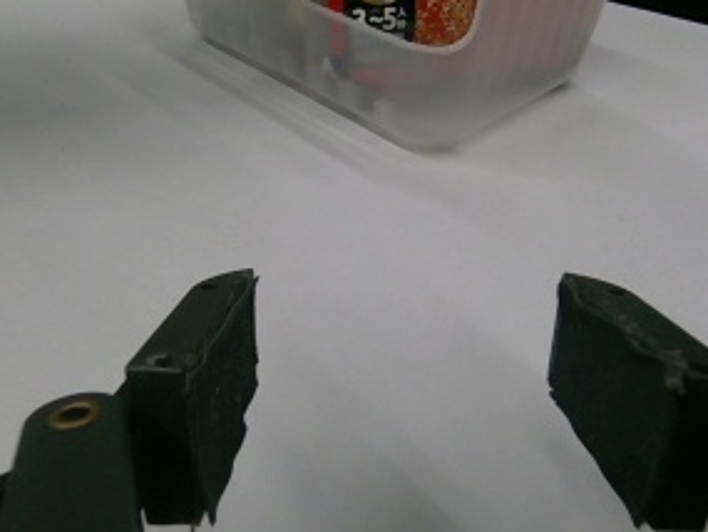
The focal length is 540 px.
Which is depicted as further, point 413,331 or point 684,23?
point 684,23

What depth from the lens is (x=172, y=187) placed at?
23.0 cm

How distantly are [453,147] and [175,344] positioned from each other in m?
0.203

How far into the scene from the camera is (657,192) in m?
0.229

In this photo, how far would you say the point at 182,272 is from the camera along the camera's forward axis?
7.58 inches

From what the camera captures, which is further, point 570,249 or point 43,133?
point 43,133

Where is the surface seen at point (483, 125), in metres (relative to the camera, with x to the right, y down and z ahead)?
(0.062, -0.067, 0.258)

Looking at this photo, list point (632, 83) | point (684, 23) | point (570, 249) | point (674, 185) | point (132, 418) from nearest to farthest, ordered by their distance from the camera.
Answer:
1. point (132, 418)
2. point (570, 249)
3. point (674, 185)
4. point (632, 83)
5. point (684, 23)

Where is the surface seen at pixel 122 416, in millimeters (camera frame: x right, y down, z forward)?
(-28, 18, 65)

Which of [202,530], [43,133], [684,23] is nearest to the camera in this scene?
[202,530]

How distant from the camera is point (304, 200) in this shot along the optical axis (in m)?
0.223

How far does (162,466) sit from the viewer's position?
6.9cm

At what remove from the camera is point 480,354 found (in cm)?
16.6

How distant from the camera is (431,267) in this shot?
194 mm

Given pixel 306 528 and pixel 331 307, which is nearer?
pixel 306 528

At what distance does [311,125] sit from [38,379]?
165mm

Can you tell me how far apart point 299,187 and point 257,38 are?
0.364ft

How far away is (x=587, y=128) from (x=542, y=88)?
0.104 ft

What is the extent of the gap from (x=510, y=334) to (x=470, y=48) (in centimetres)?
11.3

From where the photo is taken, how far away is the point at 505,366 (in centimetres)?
16.3

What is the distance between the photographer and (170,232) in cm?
20.8

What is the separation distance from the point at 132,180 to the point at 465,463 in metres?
0.180

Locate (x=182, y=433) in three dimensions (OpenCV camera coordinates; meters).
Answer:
(-0.022, 0.021, 0.068)
